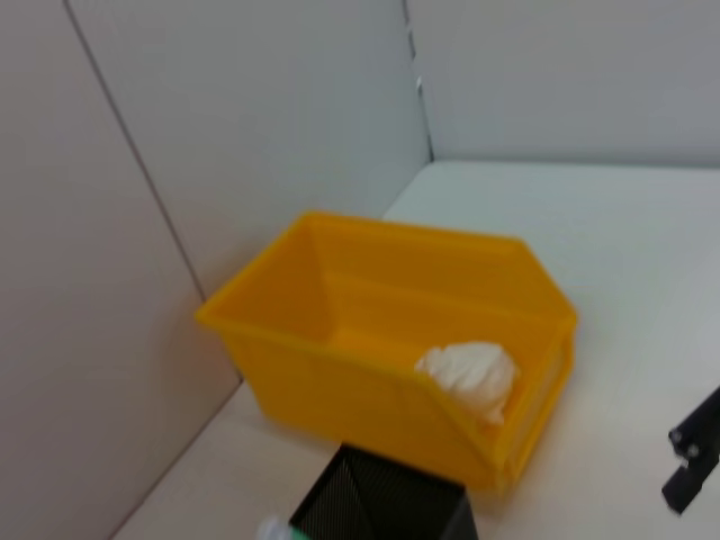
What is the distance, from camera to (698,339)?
50.8 centimetres

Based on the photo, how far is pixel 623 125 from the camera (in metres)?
0.711

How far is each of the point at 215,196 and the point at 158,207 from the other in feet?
0.186

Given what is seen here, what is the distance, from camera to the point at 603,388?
491 mm

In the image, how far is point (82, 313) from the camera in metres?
0.440

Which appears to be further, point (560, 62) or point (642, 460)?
point (560, 62)

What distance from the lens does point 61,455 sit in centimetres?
44.0

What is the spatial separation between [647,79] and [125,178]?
0.504m

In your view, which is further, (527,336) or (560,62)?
(560,62)

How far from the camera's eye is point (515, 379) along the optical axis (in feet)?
1.573

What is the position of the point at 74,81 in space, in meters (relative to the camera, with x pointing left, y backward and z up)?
(0.167, -0.416, 0.115)

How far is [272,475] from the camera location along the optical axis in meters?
0.495

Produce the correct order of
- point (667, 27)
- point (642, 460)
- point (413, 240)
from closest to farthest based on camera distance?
point (642, 460) → point (413, 240) → point (667, 27)

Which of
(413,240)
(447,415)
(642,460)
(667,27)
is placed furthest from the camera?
(667,27)

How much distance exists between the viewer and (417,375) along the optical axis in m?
0.378

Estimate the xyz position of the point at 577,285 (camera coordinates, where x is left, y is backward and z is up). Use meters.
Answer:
(-0.191, -0.585, -0.011)

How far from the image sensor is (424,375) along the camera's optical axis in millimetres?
378

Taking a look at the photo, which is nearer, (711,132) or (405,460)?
(405,460)

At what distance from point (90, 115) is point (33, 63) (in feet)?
0.148

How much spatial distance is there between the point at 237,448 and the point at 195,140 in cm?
23.4

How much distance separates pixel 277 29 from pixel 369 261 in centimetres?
20.8

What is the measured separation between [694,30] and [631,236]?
0.198m

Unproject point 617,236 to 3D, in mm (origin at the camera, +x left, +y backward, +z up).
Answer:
(-240, -625, 32)
